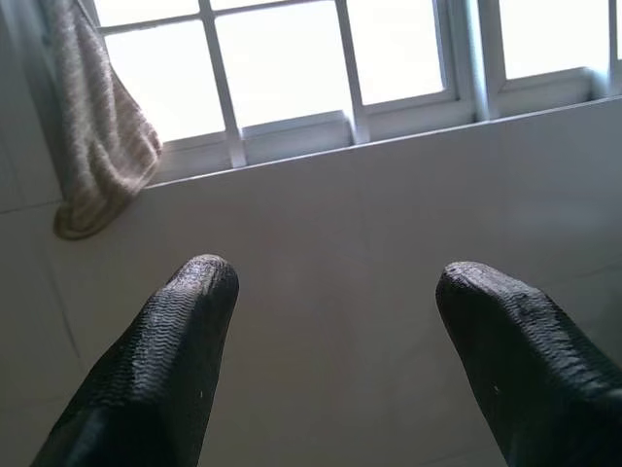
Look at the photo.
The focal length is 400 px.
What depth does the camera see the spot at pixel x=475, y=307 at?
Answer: Around 8.3 cm.
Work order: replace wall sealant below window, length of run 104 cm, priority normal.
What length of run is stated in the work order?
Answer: The stated length of run is 104 cm.
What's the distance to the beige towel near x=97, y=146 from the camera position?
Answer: Its depth is about 42.0 cm.
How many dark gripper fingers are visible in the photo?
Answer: Two dark gripper fingers are visible.
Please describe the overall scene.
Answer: The view looks up at a pale, smooth wall beneath a row of bright, framed window panes. A patterned cloth hangs at the upper left, and dark, textured gripper fingers extend into view from the lower corners.
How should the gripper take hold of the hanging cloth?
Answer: It should pinch a fold of the soft fabric firmly and lift it away gently, without pulling sharply.
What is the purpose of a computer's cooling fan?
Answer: A cooling fan moves air through the computer to carry heat away from its components.
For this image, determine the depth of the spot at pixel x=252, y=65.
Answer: It's 53.3 cm away.
